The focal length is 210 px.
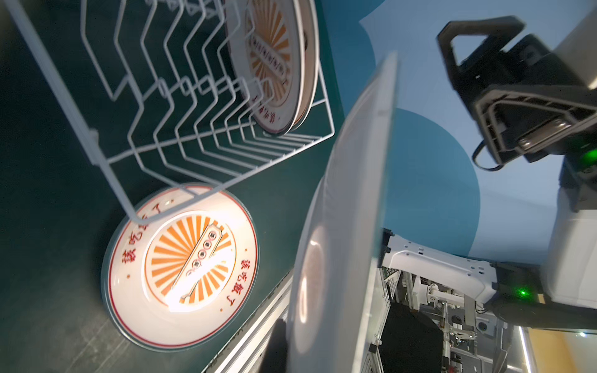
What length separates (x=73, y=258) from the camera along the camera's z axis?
198 millimetres

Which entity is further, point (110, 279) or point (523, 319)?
point (523, 319)

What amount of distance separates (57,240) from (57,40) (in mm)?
168

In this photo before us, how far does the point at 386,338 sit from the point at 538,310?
135.8cm

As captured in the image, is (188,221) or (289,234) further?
(289,234)

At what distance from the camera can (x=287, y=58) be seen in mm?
237

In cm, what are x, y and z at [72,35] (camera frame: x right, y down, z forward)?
(-20.6, -14.2, 19.4)

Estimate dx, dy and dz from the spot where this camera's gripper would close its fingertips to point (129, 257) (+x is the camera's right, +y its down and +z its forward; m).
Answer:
(-0.177, 0.008, 0.128)

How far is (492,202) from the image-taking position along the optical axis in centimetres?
60.7

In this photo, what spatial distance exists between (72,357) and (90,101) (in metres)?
0.231

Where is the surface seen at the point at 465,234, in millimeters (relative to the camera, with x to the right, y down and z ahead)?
(558, 109, 685)

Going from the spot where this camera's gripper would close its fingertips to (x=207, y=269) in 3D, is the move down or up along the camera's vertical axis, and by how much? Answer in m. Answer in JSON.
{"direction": "down", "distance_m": 0.044}

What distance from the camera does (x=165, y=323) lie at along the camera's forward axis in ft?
0.826

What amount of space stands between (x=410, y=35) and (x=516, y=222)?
0.571m

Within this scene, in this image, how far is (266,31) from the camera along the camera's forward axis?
0.854 feet

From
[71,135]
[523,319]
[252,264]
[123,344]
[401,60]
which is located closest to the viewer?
[71,135]

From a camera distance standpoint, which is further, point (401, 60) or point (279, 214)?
point (401, 60)

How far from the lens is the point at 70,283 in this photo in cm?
19.7

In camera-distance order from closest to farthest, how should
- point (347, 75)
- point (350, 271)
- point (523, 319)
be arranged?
1. point (350, 271)
2. point (523, 319)
3. point (347, 75)

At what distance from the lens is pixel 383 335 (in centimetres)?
150.0

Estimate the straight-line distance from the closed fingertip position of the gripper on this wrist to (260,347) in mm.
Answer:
355

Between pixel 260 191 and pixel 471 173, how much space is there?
61.4cm

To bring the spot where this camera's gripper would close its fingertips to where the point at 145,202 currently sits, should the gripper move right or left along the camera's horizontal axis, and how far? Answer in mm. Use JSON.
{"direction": "left", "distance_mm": 172}

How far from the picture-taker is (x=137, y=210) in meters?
0.232

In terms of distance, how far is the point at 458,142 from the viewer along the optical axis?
58.3 centimetres

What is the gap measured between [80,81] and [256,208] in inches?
10.03

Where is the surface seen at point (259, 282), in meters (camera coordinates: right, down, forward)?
(-0.065, 0.144, 0.383)
